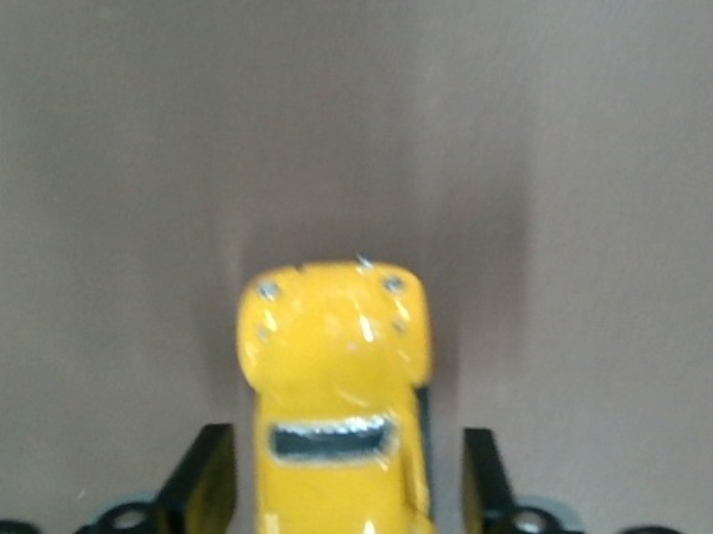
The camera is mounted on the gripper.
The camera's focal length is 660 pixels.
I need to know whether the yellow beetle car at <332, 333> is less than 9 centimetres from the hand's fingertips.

Yes.

